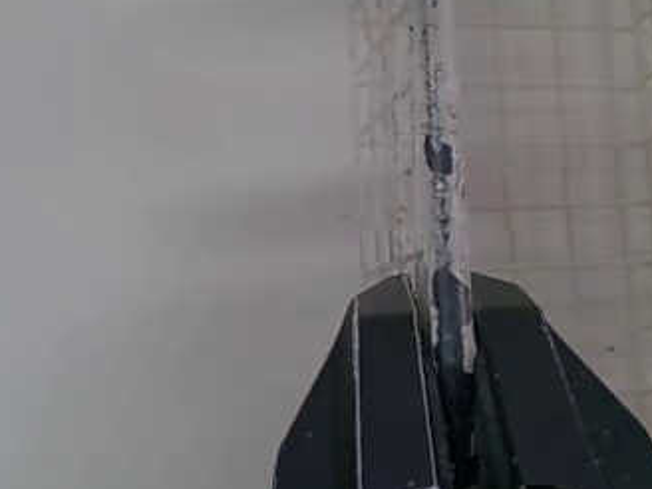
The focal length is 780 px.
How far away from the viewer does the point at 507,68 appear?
0.196 meters

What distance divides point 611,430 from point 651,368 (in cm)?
13.5

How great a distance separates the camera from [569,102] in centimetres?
19.6

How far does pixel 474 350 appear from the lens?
0.075m

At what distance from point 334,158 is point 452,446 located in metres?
0.119

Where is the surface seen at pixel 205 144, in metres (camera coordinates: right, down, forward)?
(-0.028, -0.023, 0.181)

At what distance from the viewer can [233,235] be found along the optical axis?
0.586ft

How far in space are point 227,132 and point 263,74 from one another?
0.016 meters

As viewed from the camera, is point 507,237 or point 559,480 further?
point 507,237

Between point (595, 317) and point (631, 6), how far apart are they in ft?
0.270

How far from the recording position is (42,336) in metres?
0.172

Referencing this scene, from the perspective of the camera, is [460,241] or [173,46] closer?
[460,241]

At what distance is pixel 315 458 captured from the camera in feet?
0.219

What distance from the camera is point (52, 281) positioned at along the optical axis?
17.3cm

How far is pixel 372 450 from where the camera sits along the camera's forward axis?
6.5 centimetres

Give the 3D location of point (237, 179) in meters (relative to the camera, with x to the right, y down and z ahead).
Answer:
(-0.020, -0.015, 0.180)

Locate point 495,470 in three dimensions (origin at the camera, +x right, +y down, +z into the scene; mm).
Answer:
(15, 20, 66)

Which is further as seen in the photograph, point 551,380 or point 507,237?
point 507,237

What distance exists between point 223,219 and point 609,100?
103 millimetres

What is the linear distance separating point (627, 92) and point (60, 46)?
14.0cm

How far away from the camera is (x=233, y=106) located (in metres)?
0.183
